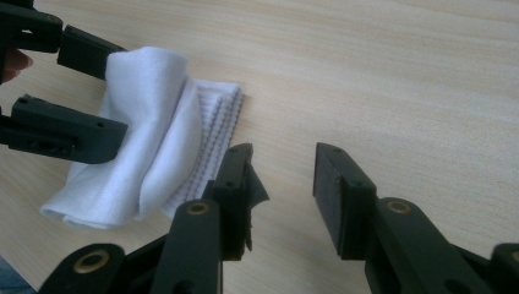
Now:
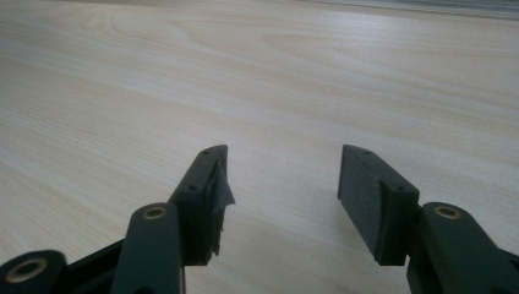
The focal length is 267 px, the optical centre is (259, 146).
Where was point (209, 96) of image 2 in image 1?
[277, 61]
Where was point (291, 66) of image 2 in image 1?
[374, 19]
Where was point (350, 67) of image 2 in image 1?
[452, 16]
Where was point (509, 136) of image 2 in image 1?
out of view
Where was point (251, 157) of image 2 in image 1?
[333, 132]
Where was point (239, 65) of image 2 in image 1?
[308, 21]
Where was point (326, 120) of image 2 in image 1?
[421, 87]
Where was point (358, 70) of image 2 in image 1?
[463, 18]
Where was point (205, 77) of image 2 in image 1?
[269, 39]
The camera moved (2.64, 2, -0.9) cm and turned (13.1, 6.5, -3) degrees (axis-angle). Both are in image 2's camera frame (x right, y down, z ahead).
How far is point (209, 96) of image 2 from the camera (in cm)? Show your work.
Same point in image 1: (277, 61)
Lens distortion: small
Corrected for the turn = (277, 61) rotated by (-13.1, -6.5, 3) degrees = (249, 125)
Shift in x = 249 - 209 = 40 px
Pixels from centre = 249 - 259 = -10 px
Depth = (focal length × move right - pixels from centre × move ahead) / shift = (267 × 2.64 - (-10) × (-0.9)) / 40 = (704.88 - 9) / 40 = 695.88 / 40 = 17.4 cm
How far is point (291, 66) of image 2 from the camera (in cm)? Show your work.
Same point in image 1: (374, 19)
Lens distortion: small
Corrected for the turn = (374, 19) rotated by (-13.1, -6.5, 3) degrees = (337, 96)
Shift in x = 337 - 291 = 46 px
Pixels from centre = 337 - 259 = 78 px
Depth = (focal length × move right - pixels from centre × move ahead) / shift = (267 × 2.64 - 78 × (-0.9)) / 46 = (704.88 - (-70.2)) / 46 = 775.08 / 46 = 16.8 cm
